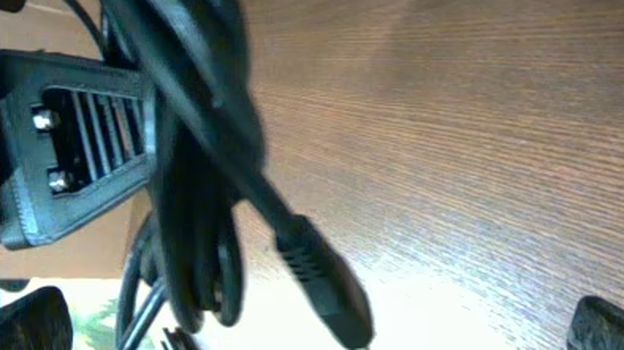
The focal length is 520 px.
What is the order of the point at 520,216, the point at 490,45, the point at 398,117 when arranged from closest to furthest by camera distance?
the point at 520,216 → the point at 490,45 → the point at 398,117

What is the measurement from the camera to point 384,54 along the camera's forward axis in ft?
1.025

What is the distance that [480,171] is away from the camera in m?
0.236

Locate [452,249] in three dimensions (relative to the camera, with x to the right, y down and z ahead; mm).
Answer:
(67, 35, 246)

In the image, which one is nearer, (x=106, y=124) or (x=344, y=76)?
(x=106, y=124)

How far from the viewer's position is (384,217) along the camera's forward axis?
0.964 feet

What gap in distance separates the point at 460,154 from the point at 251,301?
24.6cm

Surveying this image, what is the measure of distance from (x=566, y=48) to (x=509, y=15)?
3.7 cm

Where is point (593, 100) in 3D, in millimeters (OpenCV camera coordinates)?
(107, -28, 191)

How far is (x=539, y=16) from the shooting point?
0.710ft

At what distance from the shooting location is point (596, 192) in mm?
187

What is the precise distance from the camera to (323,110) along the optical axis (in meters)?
0.366

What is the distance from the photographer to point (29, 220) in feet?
0.578

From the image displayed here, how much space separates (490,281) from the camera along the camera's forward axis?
8.85 inches

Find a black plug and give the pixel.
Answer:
[328, 285]

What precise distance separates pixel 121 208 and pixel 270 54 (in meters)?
0.521

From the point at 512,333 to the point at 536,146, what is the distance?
0.077m
